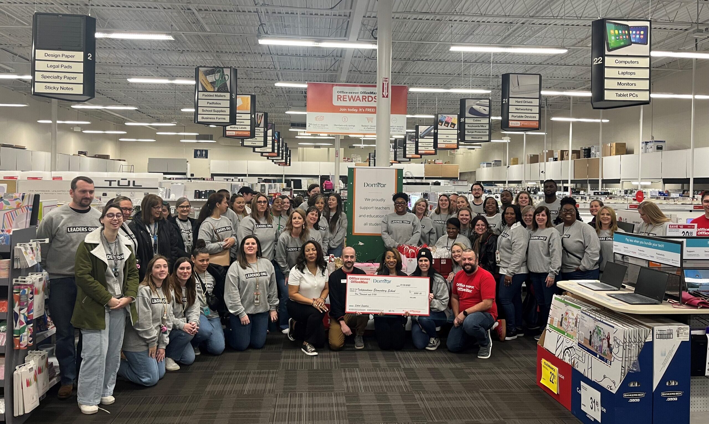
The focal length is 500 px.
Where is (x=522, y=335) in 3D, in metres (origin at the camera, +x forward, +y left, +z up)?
(5.71, -1.93, -1.41)

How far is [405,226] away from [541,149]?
63.3 ft

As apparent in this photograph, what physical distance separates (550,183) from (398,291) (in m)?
3.13

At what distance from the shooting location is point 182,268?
14.5ft

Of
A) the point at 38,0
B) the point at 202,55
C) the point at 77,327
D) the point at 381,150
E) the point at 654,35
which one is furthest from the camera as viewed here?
the point at 202,55

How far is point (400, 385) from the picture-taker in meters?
4.23

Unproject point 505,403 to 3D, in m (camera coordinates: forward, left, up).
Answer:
(3.87, -1.17, -1.49)

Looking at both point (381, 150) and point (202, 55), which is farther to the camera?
point (202, 55)

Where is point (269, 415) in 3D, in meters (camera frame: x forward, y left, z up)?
(3.65, 0.62, -1.49)

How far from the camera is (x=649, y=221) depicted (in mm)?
5367

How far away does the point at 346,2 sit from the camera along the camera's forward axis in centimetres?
1059

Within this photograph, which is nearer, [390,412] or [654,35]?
[390,412]

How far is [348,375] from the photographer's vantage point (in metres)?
4.42

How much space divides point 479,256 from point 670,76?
530 inches

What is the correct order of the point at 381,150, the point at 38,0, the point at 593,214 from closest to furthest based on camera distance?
the point at 593,214 < the point at 381,150 < the point at 38,0

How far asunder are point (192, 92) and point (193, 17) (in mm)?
9438

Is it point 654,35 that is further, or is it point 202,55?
point 202,55

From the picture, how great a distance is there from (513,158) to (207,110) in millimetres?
17654

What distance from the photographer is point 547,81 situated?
1789 cm

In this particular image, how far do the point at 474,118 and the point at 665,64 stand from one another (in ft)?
22.7

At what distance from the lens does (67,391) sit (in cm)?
379

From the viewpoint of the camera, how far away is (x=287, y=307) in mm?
5352

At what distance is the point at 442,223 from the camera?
22.4ft
